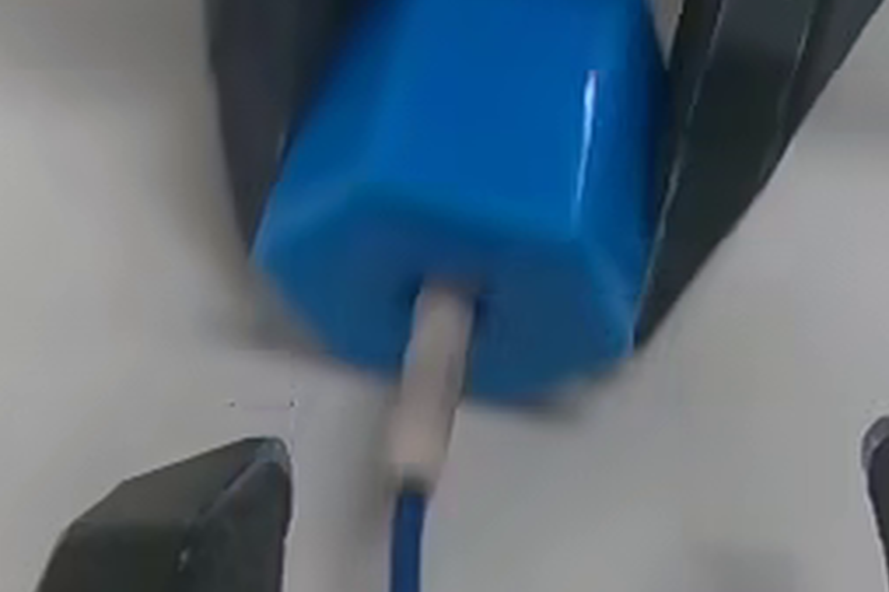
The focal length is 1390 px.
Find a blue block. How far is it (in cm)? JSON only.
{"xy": [470, 148], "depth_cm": 10.4}
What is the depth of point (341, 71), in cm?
11.3
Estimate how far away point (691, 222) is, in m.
0.114
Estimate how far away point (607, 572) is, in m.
0.116
